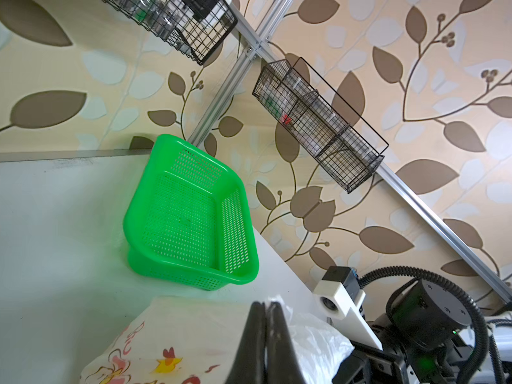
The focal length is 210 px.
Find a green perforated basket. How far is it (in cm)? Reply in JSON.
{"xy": [187, 226], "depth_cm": 52.2}
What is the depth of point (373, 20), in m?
0.58
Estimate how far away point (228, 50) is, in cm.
62.7
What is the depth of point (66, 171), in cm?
41.3
